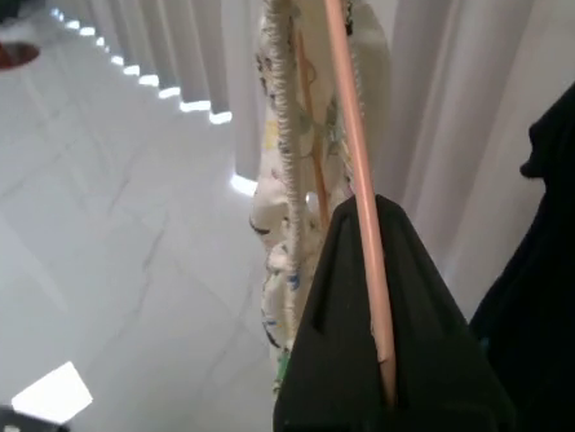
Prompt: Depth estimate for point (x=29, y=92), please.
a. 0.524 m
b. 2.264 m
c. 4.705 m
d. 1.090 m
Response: b.

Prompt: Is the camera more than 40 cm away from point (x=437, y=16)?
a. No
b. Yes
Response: b.

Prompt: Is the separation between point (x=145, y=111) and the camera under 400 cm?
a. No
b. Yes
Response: b.

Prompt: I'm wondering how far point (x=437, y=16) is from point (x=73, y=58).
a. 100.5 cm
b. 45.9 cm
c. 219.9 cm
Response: c.

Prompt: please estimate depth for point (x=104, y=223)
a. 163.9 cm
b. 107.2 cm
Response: a.

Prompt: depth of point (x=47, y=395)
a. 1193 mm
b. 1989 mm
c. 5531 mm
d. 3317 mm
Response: a.

